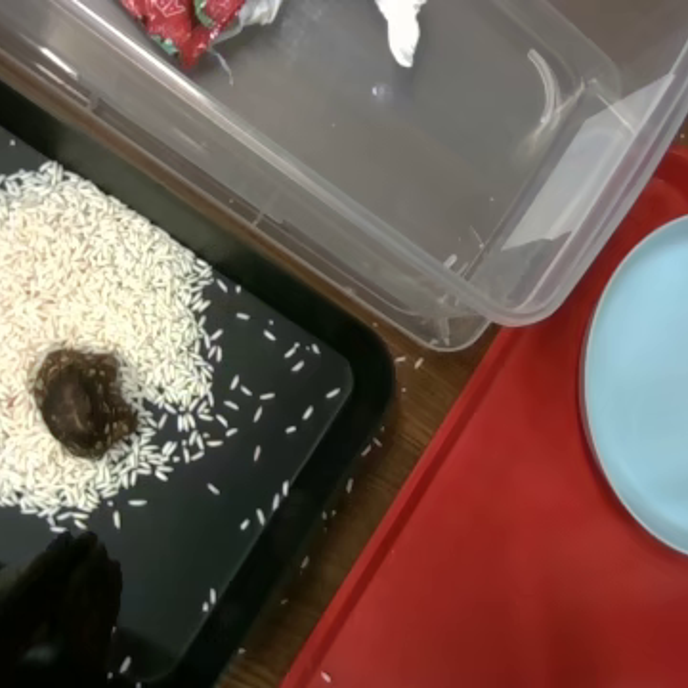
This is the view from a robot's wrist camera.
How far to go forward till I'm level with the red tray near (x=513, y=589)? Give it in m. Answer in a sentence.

Measured along the approach axis, the fingertips are short of the red tray near (x=513, y=589) by 0.152 m.

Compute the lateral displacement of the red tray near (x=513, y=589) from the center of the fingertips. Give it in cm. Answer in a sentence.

For the fingers to line up with the red tray near (x=513, y=589), the hand should shift 4.9 cm to the right.

